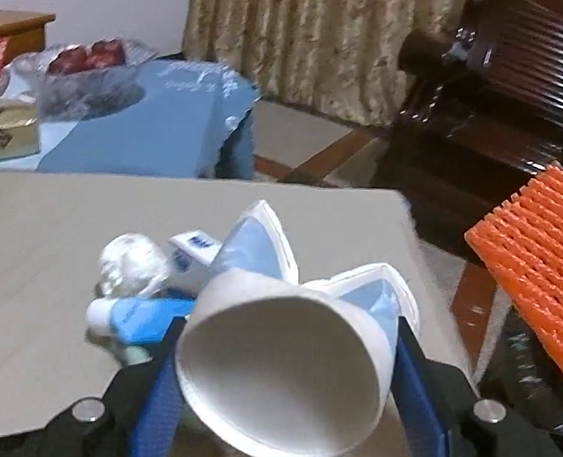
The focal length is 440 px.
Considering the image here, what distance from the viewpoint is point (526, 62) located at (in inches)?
57.72

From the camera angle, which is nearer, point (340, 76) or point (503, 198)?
point (503, 198)

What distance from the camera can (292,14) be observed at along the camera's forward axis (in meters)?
2.094

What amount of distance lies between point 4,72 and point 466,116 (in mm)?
1472

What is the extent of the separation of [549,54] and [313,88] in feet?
4.021

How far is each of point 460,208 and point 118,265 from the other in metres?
1.162

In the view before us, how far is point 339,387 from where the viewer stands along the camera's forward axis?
9.6 cm

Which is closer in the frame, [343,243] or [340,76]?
[343,243]

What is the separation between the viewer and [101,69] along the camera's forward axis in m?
0.621

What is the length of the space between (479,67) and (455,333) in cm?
152.9

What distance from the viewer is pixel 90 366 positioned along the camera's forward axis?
0.955 feet

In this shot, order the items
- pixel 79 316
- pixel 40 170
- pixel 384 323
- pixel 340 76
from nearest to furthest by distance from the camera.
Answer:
1. pixel 384 323
2. pixel 79 316
3. pixel 40 170
4. pixel 340 76

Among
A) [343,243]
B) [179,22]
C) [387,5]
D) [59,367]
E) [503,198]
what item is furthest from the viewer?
[179,22]

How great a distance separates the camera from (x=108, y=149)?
0.573 m

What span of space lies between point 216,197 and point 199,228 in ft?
0.209

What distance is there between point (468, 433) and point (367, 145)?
6.456ft

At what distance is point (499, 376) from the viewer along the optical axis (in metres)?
0.299

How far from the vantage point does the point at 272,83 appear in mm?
2321

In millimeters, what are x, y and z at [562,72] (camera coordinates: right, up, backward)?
(1117, 620, -1399)

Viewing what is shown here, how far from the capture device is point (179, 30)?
94.30 inches

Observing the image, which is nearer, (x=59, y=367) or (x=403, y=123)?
(x=59, y=367)

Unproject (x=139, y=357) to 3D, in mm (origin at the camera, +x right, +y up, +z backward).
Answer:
(-95, -86, -274)

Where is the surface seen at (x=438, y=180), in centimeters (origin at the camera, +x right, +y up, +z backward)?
(47.8, 14.6, -127.2)
